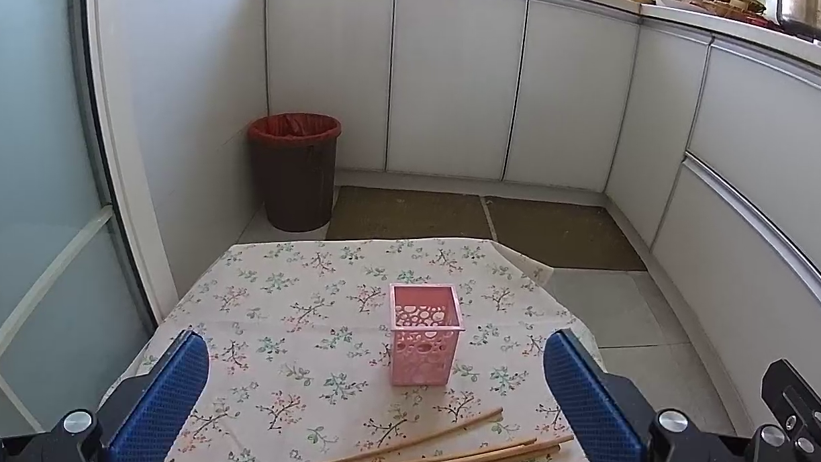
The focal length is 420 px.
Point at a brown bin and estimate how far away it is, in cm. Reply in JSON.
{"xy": [295, 146], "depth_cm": 107.1}
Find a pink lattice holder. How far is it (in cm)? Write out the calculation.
Pixel: (425, 313)
Edge pixels: (391, 335), (459, 334)
Apparent size = √((459 − 391)² + (335 − 334)²) = 68 px
True size ≈ 7.2 cm
Distance = focal length × true size ÷ apparent size = 420 × 7.2 ÷ 68 = 44.5 cm
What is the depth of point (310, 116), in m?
1.260
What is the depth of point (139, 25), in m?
0.569
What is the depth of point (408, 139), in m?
1.344
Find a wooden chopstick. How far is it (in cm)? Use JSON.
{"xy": [496, 413], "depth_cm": 42.9}
